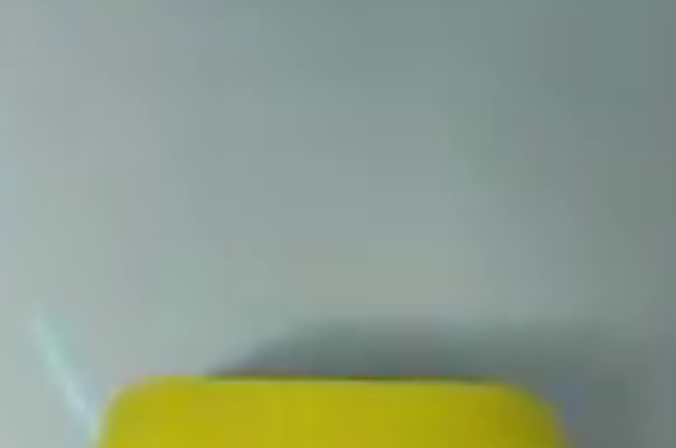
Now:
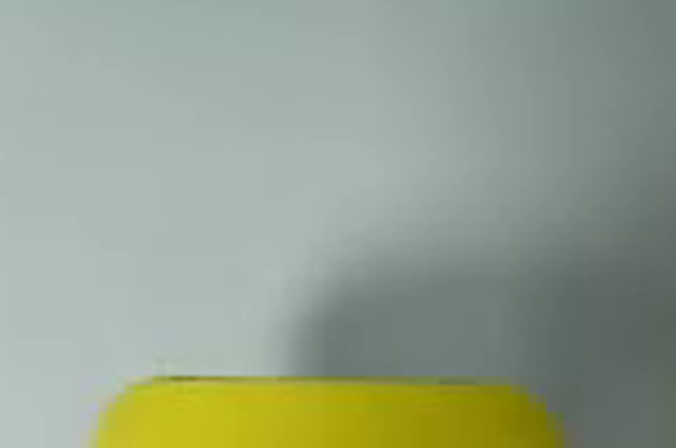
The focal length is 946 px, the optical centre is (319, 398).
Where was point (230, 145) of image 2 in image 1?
out of view
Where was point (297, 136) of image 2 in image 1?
out of view
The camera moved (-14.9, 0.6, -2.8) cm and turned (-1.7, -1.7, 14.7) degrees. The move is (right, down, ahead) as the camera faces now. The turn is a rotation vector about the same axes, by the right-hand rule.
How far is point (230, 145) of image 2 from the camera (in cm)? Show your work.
In image 1: out of view, so can't triangulate
Depth by eye ~ 16.3 cm
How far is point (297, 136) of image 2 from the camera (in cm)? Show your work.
In image 1: out of view, so can't triangulate
Depth by eye ~ 16.2 cm
